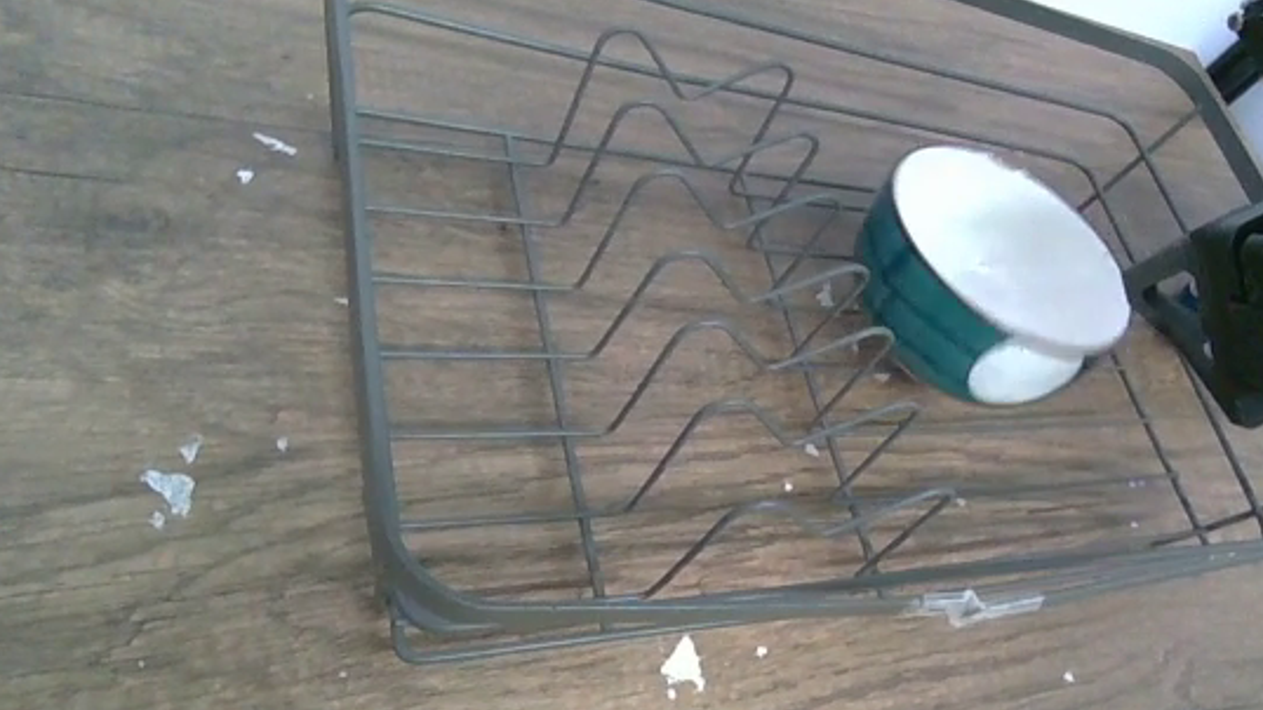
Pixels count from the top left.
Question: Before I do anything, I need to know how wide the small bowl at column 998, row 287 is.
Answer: 9.9 cm

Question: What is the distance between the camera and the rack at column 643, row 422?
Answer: 34.7 cm

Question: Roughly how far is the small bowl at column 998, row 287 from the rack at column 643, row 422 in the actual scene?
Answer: 14.2 cm

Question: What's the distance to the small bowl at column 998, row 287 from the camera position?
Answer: 34.3 cm

